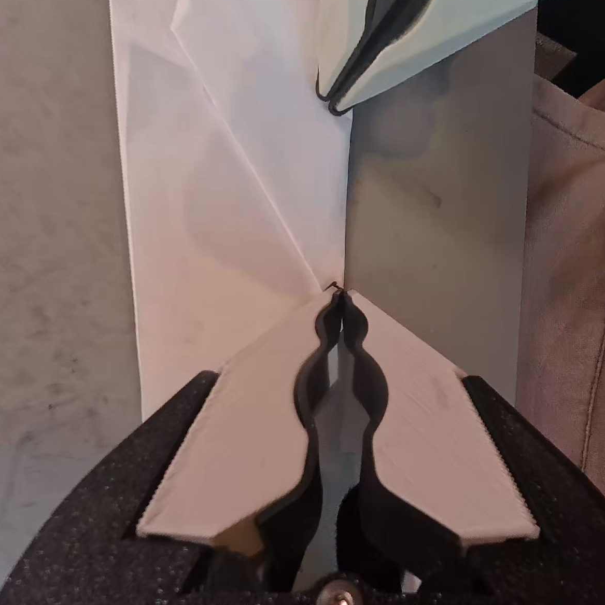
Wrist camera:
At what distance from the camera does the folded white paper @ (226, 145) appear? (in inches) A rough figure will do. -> 6 in
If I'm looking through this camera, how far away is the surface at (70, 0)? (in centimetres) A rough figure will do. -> 14 cm
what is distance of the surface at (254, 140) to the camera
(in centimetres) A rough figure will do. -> 15 cm
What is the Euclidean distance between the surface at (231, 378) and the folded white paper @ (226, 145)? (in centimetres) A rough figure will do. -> 9 cm
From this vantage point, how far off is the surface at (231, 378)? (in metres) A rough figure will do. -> 0.10 m
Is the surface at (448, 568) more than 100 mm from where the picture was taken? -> no
